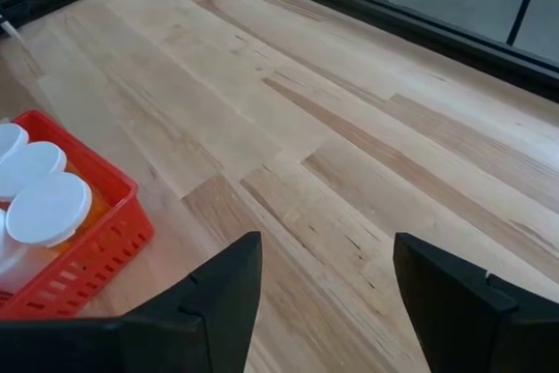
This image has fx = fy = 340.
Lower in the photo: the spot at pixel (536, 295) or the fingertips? In the photo, the spot at pixel (536, 295) appears lower than the fingertips.
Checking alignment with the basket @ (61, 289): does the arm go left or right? Going by the photo, left.
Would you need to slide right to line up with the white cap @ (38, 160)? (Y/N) N
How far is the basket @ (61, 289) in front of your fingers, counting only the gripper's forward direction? Roughly 6.6 cm.
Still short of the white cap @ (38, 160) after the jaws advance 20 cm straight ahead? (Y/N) N
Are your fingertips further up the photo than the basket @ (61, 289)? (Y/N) Y.
